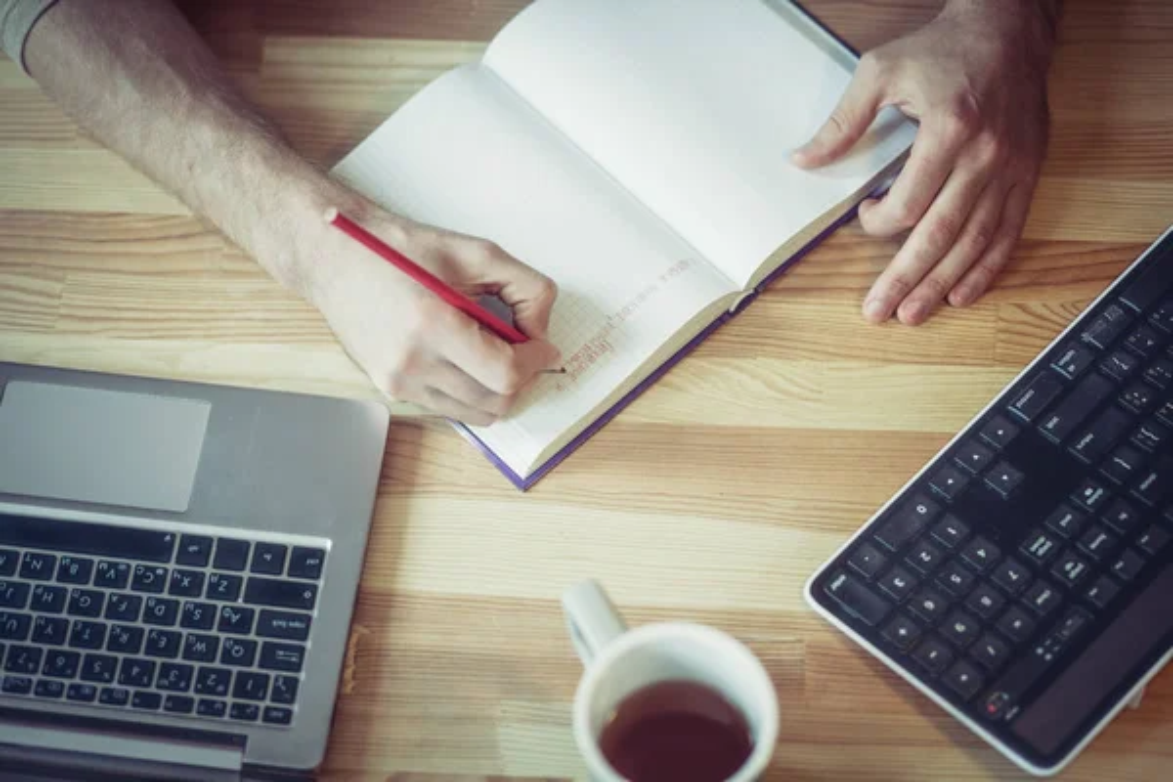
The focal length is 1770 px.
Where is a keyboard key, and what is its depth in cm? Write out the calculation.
Location: (280, 593)
Endpoints: (245, 589), (315, 597)
Span in the image = sqrt((315 - 245)**2 + (597 - 589)**2) = 70 px
Real span ~ 3.5 cm
Depth = focal length * real span / span in the image = 1770 * 3.5 / 70 = 88.5 cm
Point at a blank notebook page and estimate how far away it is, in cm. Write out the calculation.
Location: (540, 227)
Endpoints: (419, 94), (642, 360)
Span in the image = sqrt((642 - 419)**2 + (360 - 94)**2) = 347 px
Real span ~ 18.5 cm
Depth = focal length * real span / span in the image = 1770 * 18.5 / 347 = 94.4 cm
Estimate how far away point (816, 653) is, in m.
0.869
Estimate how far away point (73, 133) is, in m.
0.998
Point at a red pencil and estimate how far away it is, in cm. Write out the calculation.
Location: (425, 278)
Endpoints: (327, 212), (526, 341)
Span in the image = sqrt((526 - 327)**2 + (341 - 212)**2) = 237 px
Real span ~ 11.5 cm
Depth = focal length * real span / span in the image = 1770 * 11.5 / 237 = 85.9 cm
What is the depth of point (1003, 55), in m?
0.958
